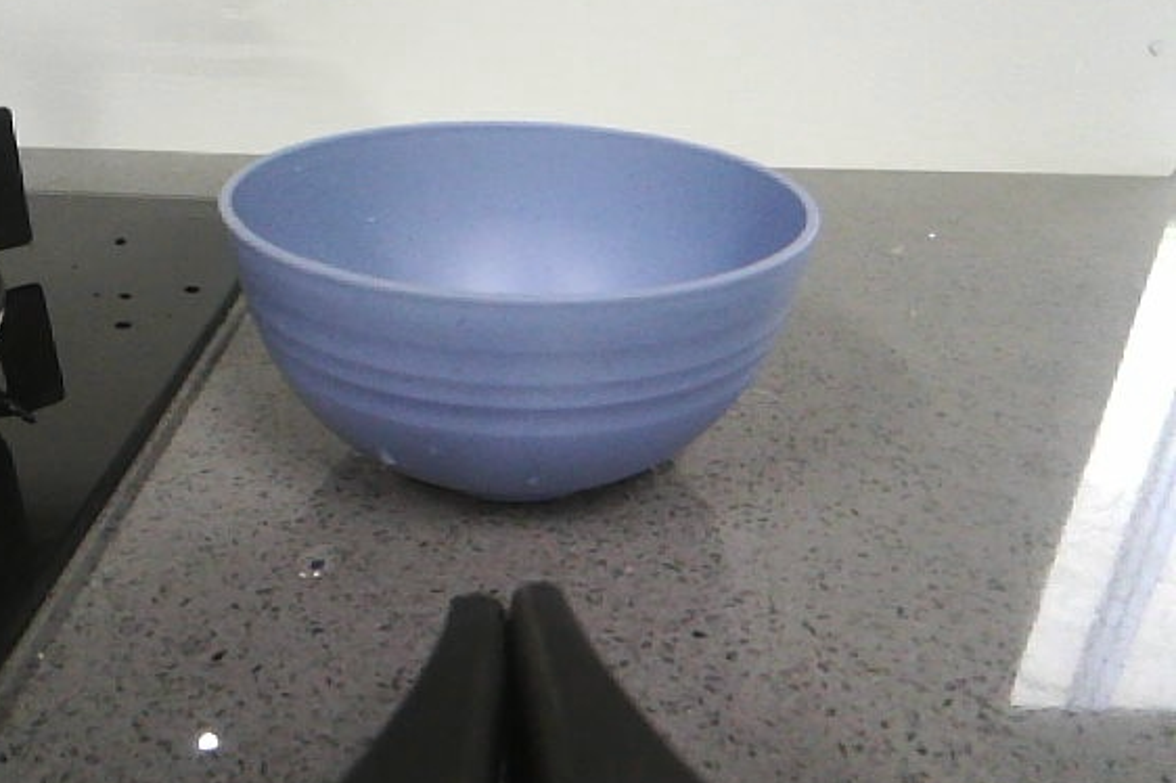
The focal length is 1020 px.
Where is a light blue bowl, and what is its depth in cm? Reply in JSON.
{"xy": [517, 308], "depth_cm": 19.7}
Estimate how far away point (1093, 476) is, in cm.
28.8
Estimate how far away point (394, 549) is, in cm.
24.6
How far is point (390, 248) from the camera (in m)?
0.326
